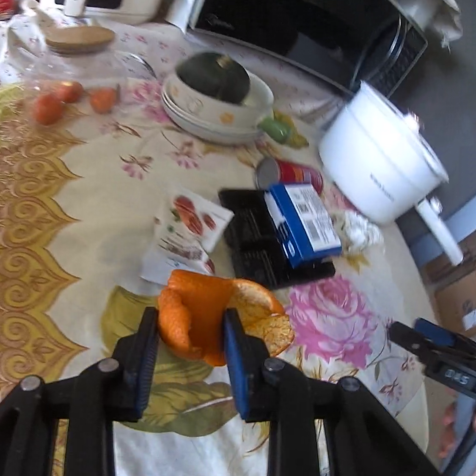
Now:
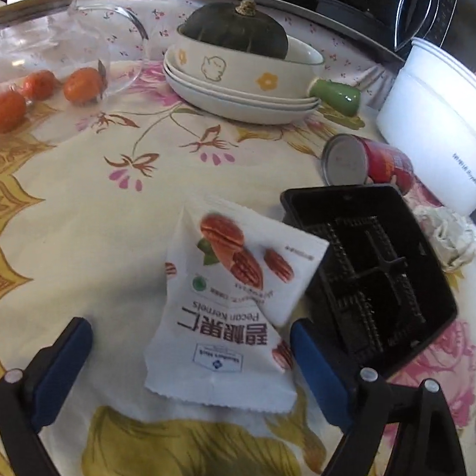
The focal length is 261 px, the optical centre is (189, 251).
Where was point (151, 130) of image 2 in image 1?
[149, 140]
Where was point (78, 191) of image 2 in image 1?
[105, 175]
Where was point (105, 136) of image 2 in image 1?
[120, 141]
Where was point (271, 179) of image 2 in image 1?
[220, 180]
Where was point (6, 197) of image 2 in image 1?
[56, 172]
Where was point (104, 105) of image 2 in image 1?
[117, 116]
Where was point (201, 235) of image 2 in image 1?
[174, 207]
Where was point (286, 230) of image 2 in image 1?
[217, 207]
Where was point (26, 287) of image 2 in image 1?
[76, 224]
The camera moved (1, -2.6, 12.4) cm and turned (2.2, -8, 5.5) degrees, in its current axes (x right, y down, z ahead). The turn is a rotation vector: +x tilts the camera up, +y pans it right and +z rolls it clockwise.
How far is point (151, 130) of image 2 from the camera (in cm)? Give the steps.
Match in image 1: (149, 140)
Lens distortion: too large to triangulate
Depth by eye: about 19.5 cm
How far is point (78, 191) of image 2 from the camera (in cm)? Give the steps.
Match in image 1: (105, 175)
Lens distortion: too large to triangulate
Depth by eye: about 15.3 cm
